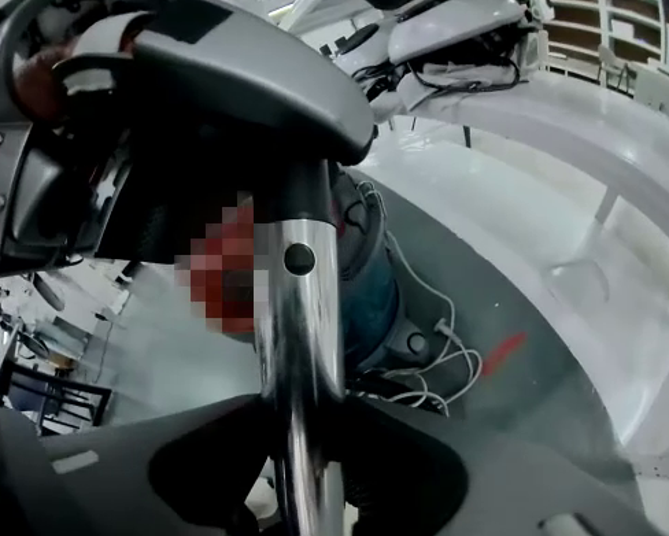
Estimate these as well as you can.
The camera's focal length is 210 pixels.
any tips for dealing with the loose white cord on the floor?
Coil it loosely, avoid snagging or yanking it.
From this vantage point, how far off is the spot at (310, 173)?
roughly 8.6 centimetres
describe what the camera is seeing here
A wide-angle view of a chrome tube between dark gripper parts, with a blue canister-like machine and a tangled white cord on a grey floor, beside a curved white counter.
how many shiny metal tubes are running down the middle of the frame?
There is one shiny metal tube in the middle.
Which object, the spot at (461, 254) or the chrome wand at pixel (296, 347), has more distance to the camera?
the spot at (461, 254)
